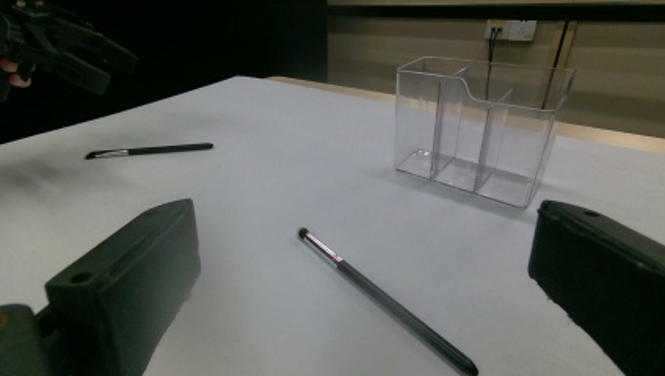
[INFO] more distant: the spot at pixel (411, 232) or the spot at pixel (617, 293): the spot at pixel (411, 232)
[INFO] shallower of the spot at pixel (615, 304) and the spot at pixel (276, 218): the spot at pixel (615, 304)
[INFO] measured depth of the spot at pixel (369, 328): 19.7 cm
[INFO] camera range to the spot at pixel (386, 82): 165.9 cm
